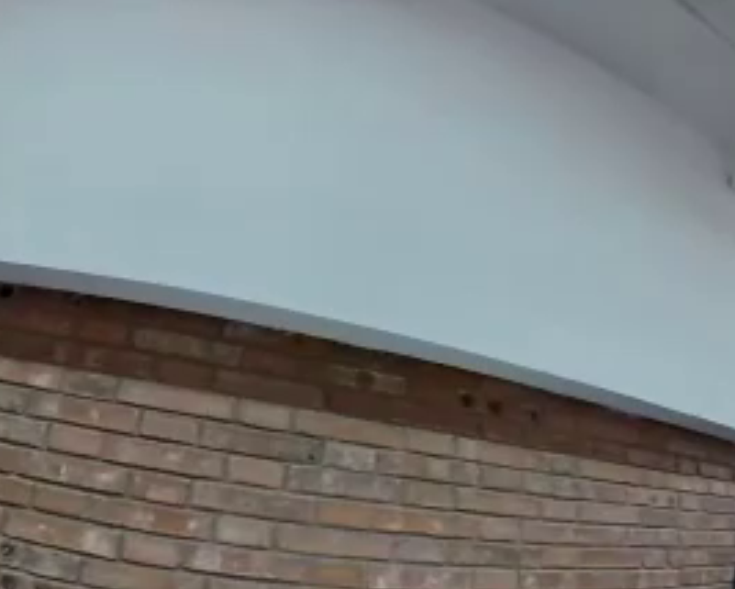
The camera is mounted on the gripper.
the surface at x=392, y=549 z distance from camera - 70.5 cm.
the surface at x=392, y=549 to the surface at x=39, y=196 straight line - 101.1 cm.
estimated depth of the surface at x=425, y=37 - 137.6 cm.
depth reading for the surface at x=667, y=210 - 135.0 cm.
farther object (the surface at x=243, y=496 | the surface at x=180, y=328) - The surface at x=180, y=328.
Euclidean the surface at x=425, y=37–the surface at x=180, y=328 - 123.0 cm.
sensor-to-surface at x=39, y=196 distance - 74.7 cm.
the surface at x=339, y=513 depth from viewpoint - 71.8 cm.
